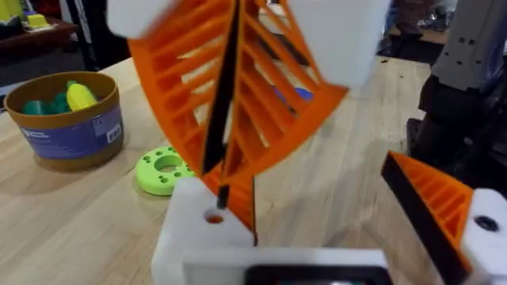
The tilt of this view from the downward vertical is 54°.
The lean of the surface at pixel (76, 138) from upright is 5°.
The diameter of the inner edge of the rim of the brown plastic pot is 134 mm.
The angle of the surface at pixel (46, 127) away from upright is 6°.
